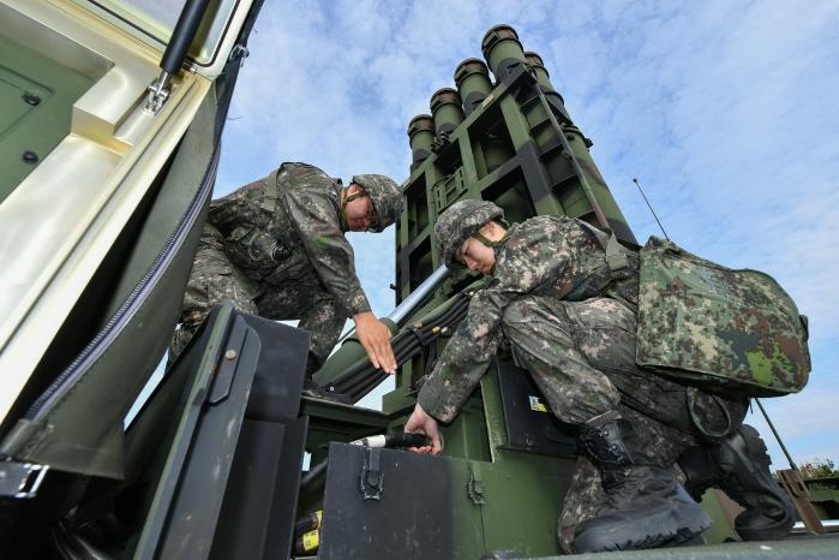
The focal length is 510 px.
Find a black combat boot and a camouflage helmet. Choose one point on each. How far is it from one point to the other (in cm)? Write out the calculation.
Black combat boot: at (633, 495), depth ≈ 114.8 cm
Camouflage helmet: at (461, 226), depth ≈ 175.8 cm
Gap across the image ≈ 75.6 cm
Depth gap = 175.8 − 114.8 = 61.0 cm
Distance = √(gap across the image² + depth gap²) = √(75.6² + 61.0²) = 97.1 cm
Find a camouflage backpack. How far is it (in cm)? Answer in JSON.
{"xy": [718, 326], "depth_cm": 121.4}
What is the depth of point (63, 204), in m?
0.748
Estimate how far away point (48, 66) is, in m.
0.878
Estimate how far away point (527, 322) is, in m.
1.391
